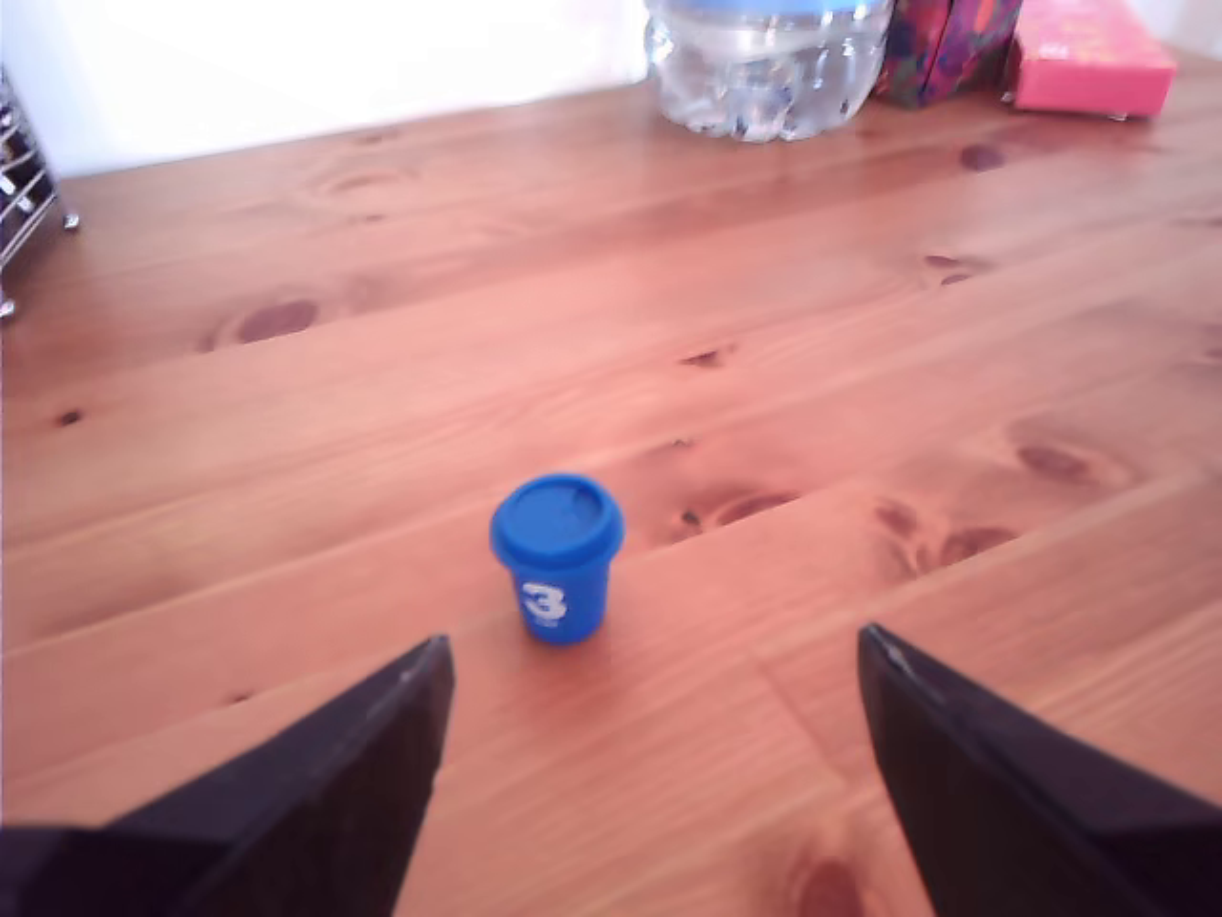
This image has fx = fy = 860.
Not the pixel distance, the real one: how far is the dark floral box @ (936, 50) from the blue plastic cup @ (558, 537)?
48.3 centimeters.
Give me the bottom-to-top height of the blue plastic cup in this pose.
4.3 centimeters.
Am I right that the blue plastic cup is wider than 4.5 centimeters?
No.
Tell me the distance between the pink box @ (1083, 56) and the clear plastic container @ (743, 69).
22.7 centimeters.
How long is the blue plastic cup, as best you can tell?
4.6 centimeters.
